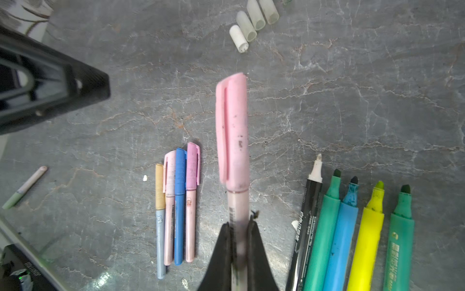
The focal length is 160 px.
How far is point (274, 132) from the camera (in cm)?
19.7
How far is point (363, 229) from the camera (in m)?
0.148
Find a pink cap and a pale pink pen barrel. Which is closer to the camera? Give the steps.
Pink cap: at (231, 88), depth ≈ 8.3 cm
Pale pink pen barrel: at (170, 157), depth ≈ 22.5 cm
Comparison: 8.3 < 22.5
Closer to the camera: pink cap
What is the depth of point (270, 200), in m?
0.188
